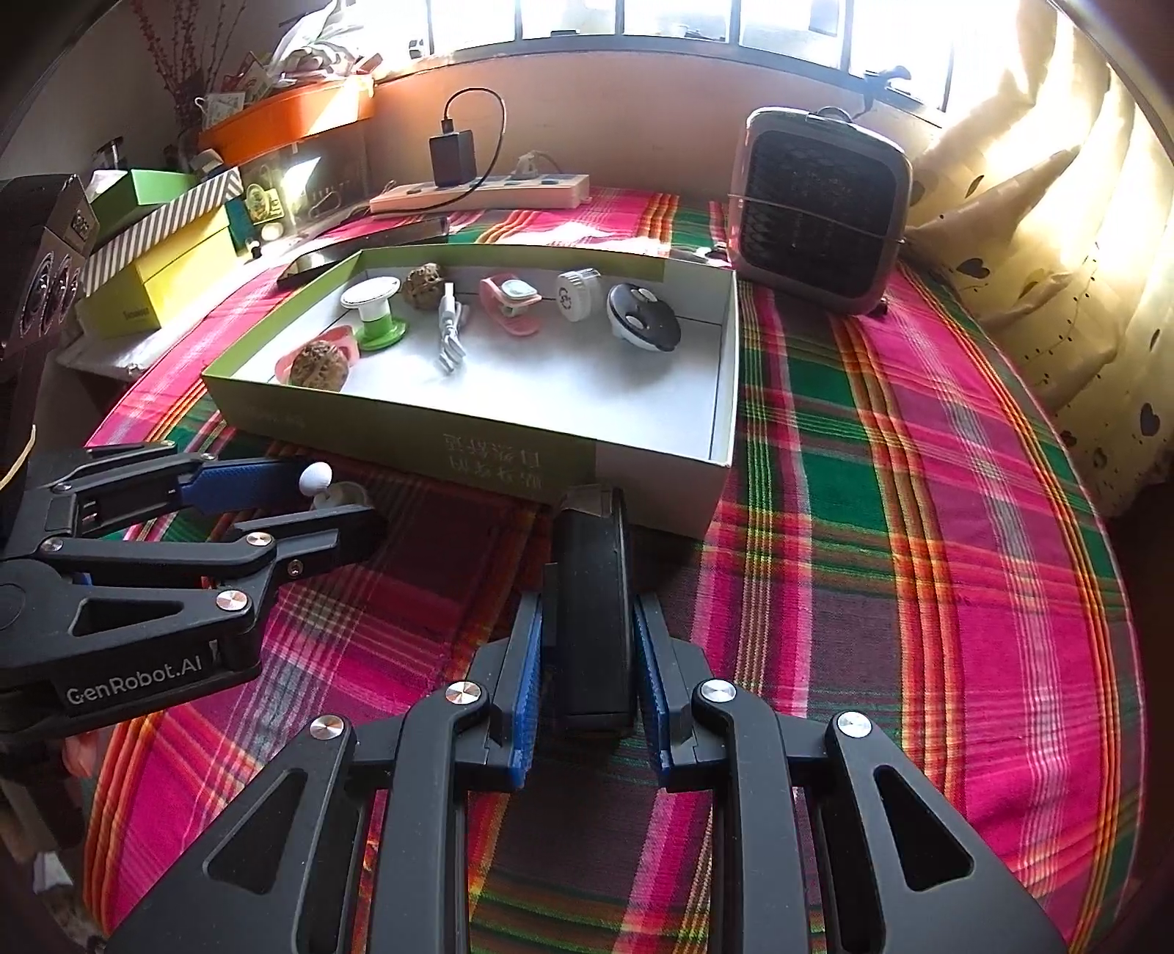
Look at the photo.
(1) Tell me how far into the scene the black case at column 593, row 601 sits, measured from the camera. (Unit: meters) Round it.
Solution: 0.10 meters.
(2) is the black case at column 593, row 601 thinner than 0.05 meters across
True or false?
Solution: True
